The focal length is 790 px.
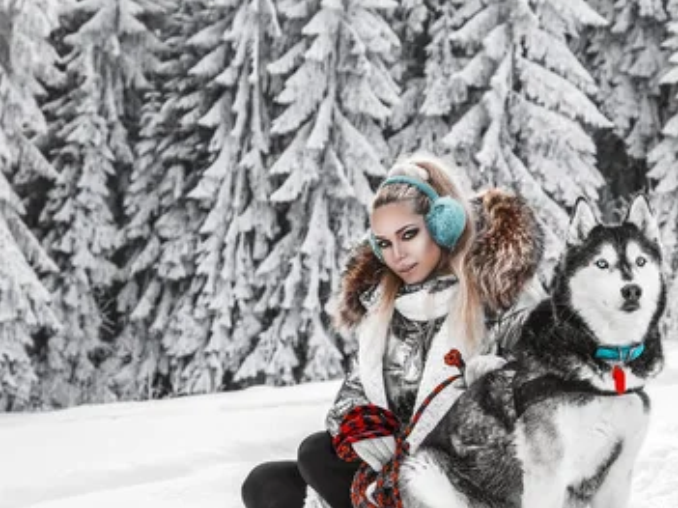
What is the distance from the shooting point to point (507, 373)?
2858mm

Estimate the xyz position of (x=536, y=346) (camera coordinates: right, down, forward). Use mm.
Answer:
(707, 332, 2765)

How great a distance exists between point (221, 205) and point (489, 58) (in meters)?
6.03

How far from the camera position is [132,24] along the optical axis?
18857mm

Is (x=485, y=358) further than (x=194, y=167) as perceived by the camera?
No

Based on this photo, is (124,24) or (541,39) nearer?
(541,39)

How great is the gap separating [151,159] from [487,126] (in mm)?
8304

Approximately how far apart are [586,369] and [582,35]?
54.9ft

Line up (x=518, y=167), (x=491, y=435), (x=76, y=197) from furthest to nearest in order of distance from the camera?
(x=76, y=197) → (x=518, y=167) → (x=491, y=435)

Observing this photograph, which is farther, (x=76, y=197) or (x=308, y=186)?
(x=76, y=197)

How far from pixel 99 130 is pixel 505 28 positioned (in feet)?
31.0

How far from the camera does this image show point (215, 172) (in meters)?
16.3

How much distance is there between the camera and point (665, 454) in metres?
4.81

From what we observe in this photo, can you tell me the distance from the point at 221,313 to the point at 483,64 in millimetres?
6968

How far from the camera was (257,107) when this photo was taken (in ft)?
53.8

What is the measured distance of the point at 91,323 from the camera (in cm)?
1857

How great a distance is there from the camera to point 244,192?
16328 mm

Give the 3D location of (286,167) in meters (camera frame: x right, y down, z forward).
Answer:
(-0.96, -1.61, 14.98)

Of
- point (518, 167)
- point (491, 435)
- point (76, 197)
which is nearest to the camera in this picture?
point (491, 435)

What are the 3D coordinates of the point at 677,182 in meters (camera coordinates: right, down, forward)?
(6.50, -1.38, 14.82)

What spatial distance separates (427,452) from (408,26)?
14970mm

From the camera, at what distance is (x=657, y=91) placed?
16168 millimetres

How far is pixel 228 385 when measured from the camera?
54.7 ft
